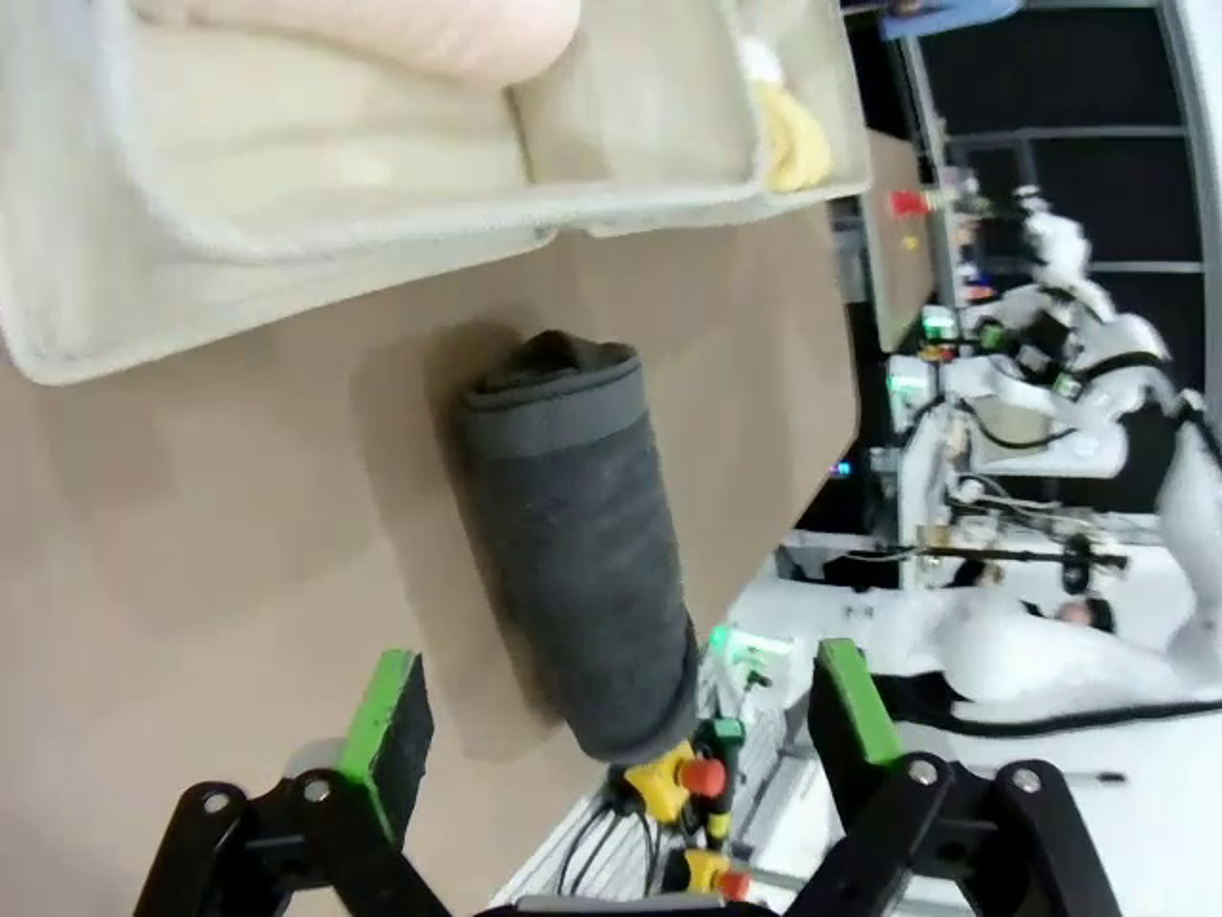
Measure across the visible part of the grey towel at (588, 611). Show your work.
True size: about 22.0 cm
Opposite edges: (534, 337), (619, 762)
Size in pixels = sqrt((619 - 534)^2 + (762 - 337)^2) = 433 px
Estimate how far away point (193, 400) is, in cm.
20.9
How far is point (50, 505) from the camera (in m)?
0.166
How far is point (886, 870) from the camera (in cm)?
7.4
